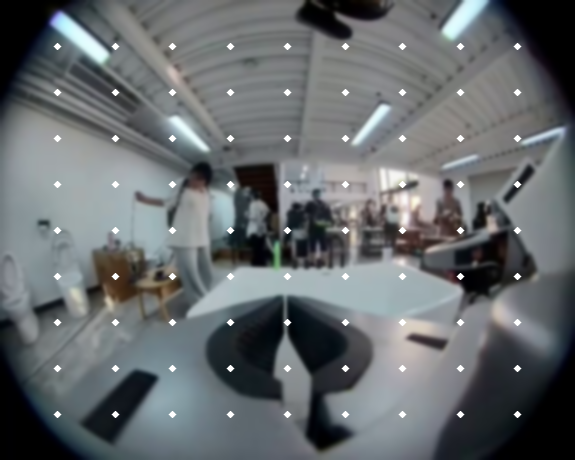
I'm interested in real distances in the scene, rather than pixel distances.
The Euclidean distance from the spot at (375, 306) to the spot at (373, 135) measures 329 centimetres.
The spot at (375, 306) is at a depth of 52 centimetres.
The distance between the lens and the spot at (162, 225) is 237 centimetres.
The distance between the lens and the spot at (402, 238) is 335 centimetres.
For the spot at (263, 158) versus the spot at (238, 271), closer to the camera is the spot at (238, 271).
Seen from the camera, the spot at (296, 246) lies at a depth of 289 centimetres.
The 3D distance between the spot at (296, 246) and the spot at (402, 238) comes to 332 centimetres.
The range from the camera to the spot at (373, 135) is 226 centimetres.
